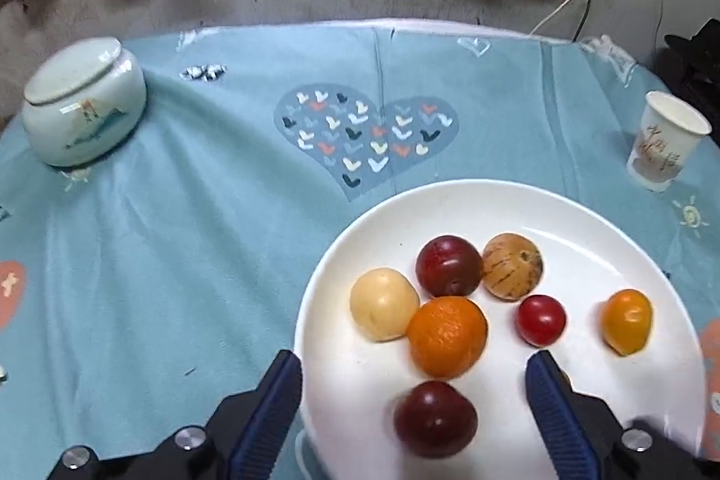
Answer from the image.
The red tomato at (x=541, y=320) width? Answer in a sentence.
The physical width of the red tomato at (x=541, y=320) comes out to 3.1 centimetres.
Could a parallel gripper set to 7 centimetres close around the pale yellow fruit at (x=383, y=304)? Reply YES or NO.
YES
What depth does the camera see the white plate at? Answer in a sentence.
The scene depth at the white plate is 29.3 centimetres.
The brown speckled fruit at (x=513, y=266) — depth? Answer in a sentence.
The brown speckled fruit at (x=513, y=266) lies at roughly 24.8 centimetres from the camera.
The paper cup or the blue tablecloth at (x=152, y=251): which one is nearer the camera? Answer in a sentence.
Weighing the paper cup against the blue tablecloth for camera distance, the nearer is the blue tablecloth.
